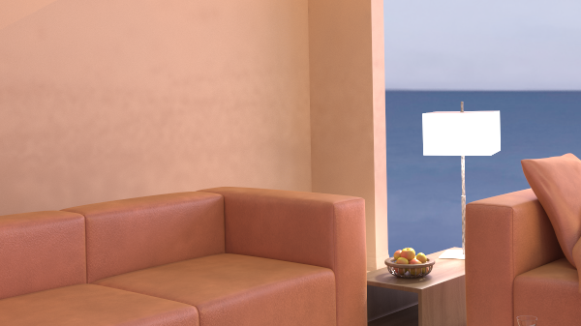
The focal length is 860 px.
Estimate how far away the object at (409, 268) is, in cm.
400.5
